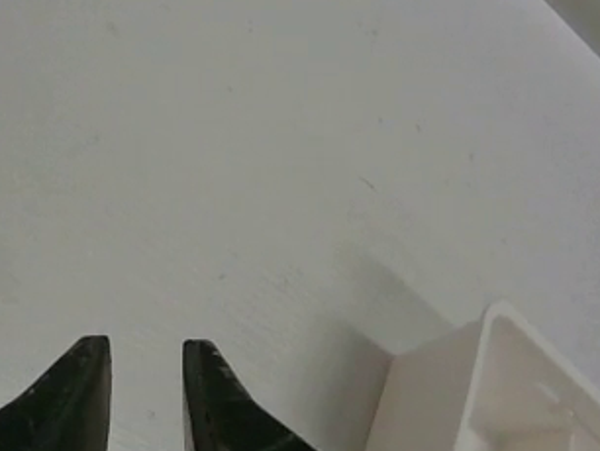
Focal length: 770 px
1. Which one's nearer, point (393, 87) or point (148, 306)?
point (148, 306)
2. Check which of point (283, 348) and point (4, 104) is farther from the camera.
point (283, 348)
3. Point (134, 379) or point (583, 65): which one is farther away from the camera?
point (583, 65)
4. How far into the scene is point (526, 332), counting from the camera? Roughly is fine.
~33 cm
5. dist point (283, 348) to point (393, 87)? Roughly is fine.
~18 cm
